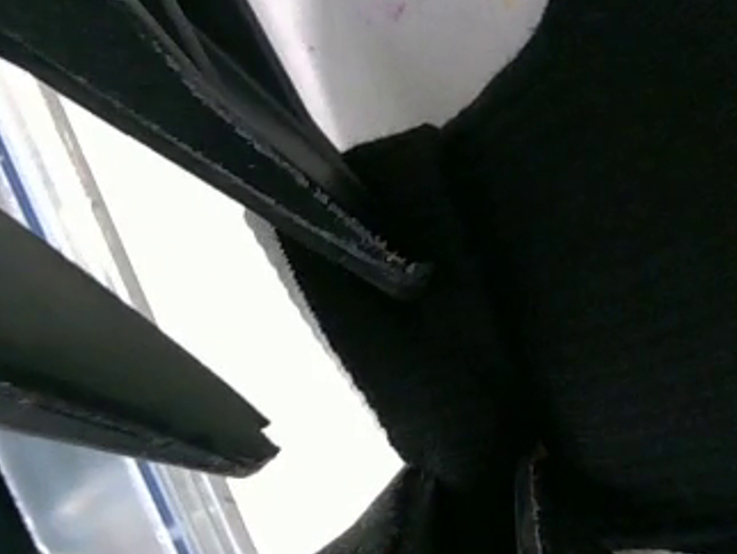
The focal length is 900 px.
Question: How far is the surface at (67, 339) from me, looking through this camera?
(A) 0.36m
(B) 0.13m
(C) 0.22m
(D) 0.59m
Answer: (B)

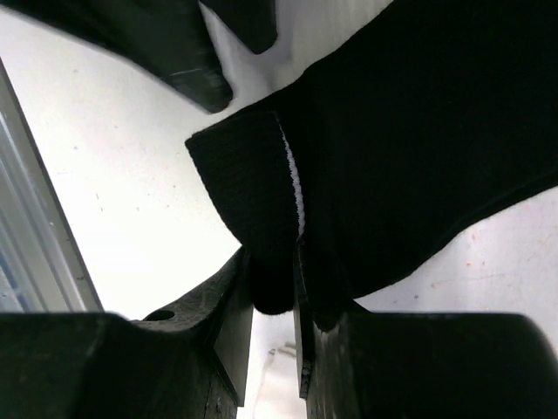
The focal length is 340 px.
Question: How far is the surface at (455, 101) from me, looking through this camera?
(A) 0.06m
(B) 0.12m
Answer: (B)

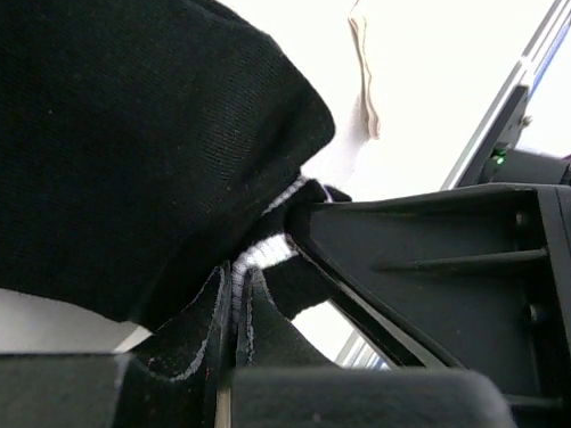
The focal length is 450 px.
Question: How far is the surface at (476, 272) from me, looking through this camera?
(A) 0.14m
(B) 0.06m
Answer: (A)

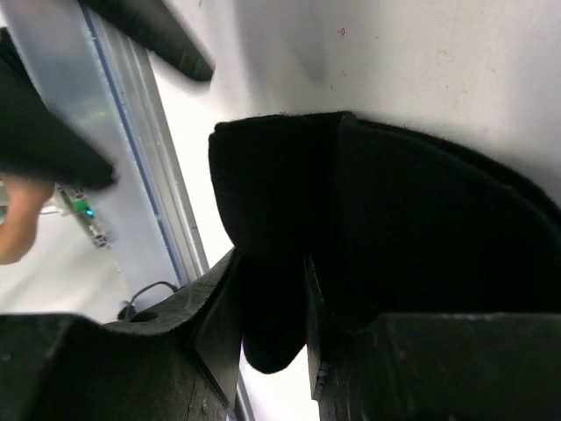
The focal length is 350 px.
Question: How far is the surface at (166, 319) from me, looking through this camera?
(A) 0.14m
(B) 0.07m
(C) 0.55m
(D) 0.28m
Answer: (B)

